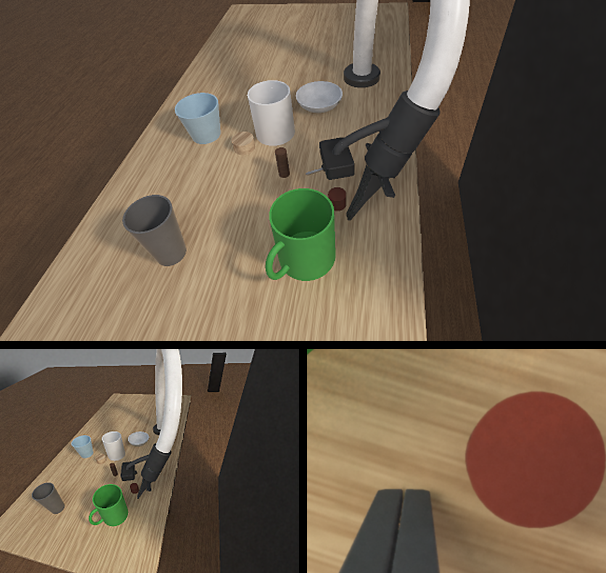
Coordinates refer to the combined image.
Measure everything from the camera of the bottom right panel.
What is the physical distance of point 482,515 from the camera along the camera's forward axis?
0.381 feet

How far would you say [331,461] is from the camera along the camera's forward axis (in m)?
0.116

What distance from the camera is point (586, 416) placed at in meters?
0.088

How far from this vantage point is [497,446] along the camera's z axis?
0.289 ft

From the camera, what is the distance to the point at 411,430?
116mm

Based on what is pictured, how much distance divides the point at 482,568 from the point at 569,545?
0.027 m

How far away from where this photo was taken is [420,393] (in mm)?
115

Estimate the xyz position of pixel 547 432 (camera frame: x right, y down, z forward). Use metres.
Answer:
(0.021, -0.007, 0.088)

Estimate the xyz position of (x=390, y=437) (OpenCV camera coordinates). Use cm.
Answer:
(-2.1, -0.7, 11.6)

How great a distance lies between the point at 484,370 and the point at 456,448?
2.5 cm

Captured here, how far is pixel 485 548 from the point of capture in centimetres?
11.6

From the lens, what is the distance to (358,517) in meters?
0.116
